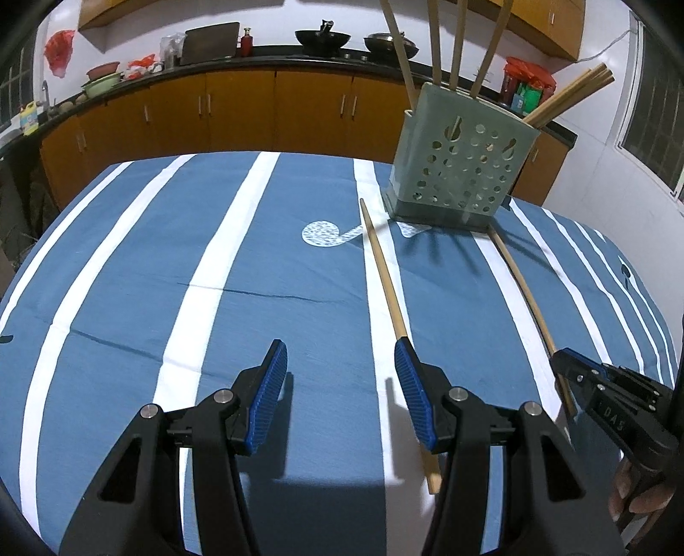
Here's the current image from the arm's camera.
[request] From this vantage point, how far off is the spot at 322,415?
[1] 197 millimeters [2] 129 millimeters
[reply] 2
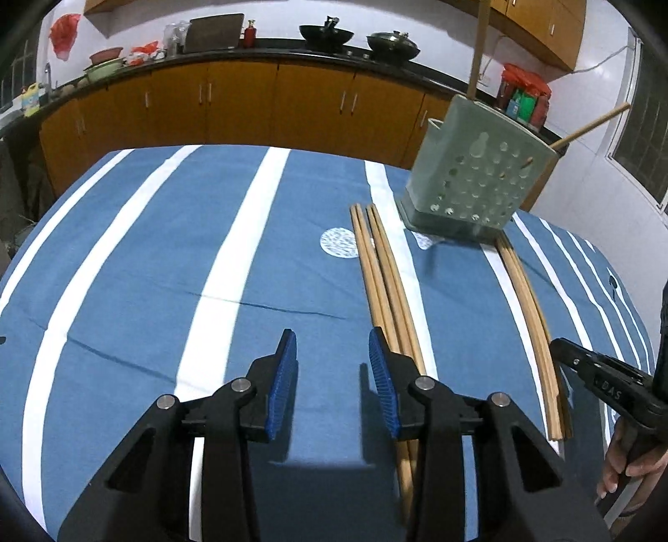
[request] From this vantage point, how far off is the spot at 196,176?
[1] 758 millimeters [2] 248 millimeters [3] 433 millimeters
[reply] 2
